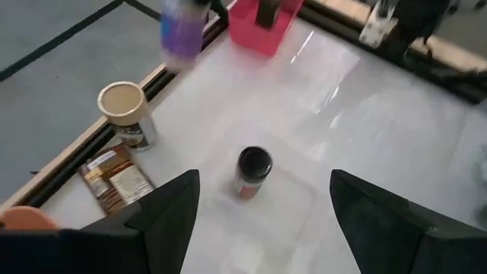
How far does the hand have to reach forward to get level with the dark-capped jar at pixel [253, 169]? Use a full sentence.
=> Looking down the gripper's axis, the fingertips are behind the dark-capped jar at pixel [253, 169] by 0.180 meters.
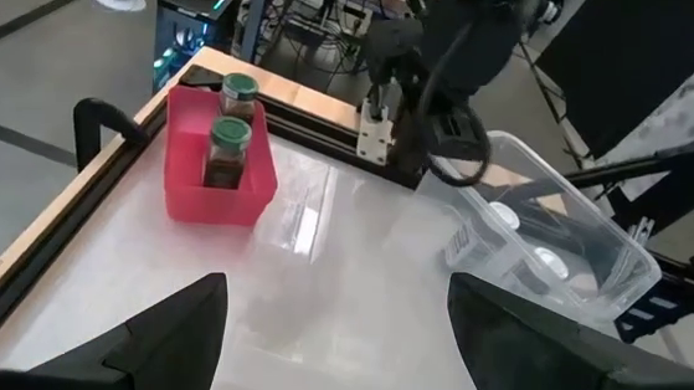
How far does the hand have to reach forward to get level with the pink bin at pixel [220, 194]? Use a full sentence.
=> Looking down the gripper's axis, the fingertips are behind the pink bin at pixel [220, 194] by 0.336 meters.
